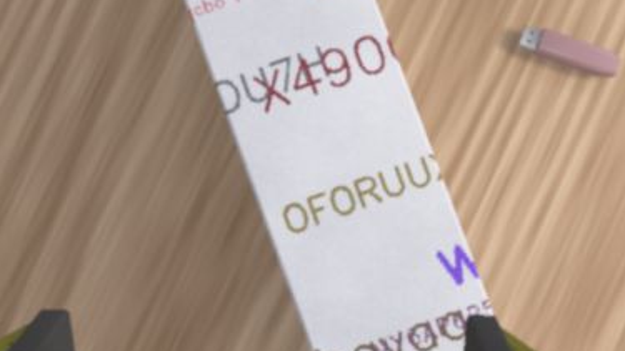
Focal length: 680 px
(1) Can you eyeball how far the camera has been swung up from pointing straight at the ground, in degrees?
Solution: 7 degrees.
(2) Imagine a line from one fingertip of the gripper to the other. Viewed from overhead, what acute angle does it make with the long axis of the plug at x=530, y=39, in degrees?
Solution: 19 degrees.
